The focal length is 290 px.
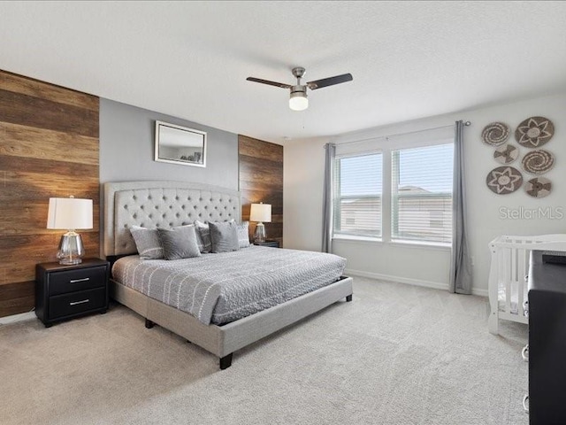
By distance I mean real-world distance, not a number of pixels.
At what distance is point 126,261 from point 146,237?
0.34 metres

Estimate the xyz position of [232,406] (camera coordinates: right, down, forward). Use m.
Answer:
(-0.31, 1.17, 1.76)

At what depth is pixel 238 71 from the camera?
2.88 metres

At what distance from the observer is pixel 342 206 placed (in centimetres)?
543

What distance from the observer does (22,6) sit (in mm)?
1979

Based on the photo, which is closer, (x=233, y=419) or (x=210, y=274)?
(x=233, y=419)

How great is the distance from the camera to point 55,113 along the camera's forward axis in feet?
10.6

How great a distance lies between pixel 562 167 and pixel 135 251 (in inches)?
210

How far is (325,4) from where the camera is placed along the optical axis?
196 centimetres

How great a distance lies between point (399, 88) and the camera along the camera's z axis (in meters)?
3.29

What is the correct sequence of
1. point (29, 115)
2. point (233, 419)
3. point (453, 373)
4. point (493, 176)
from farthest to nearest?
point (493, 176) → point (29, 115) → point (453, 373) → point (233, 419)

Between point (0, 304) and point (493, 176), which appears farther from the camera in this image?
point (493, 176)

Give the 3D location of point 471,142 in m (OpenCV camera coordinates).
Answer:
(2.61, -0.96, 4.06)

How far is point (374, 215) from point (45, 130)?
182 inches

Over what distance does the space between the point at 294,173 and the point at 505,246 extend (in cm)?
388

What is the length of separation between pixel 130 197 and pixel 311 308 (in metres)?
2.60

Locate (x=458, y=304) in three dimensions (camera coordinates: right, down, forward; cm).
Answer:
(218, 113, 364)

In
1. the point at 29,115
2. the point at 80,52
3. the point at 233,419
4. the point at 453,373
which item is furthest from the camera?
the point at 29,115

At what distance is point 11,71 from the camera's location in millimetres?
2920

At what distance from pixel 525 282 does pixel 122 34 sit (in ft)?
13.5

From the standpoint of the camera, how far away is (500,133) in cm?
382

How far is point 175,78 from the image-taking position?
10.0 ft

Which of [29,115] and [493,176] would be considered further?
[493,176]
